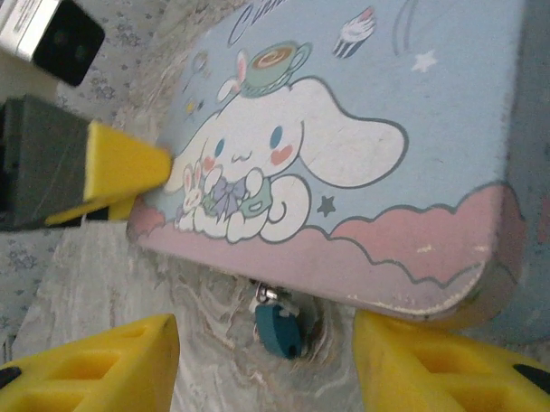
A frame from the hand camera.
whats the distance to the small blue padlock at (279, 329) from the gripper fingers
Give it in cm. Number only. 6.9
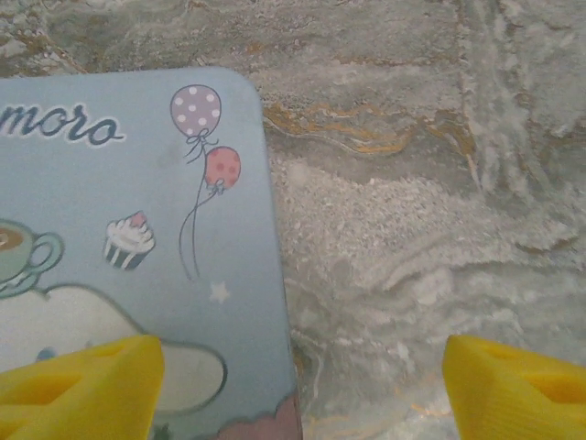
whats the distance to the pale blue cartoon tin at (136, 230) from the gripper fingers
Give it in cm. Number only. 5.9
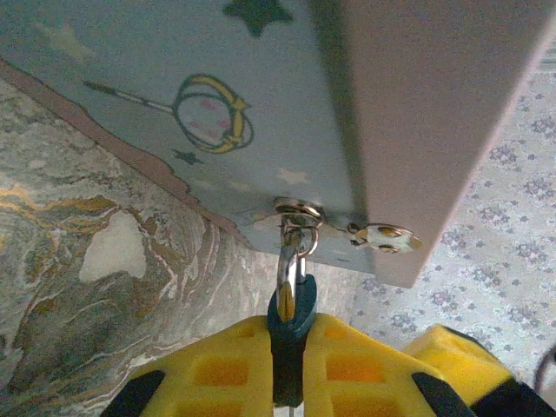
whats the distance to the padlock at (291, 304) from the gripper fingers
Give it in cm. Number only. 1.6
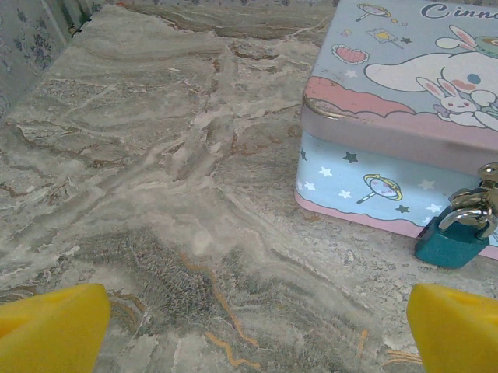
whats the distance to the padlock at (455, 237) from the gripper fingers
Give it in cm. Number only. 10.9
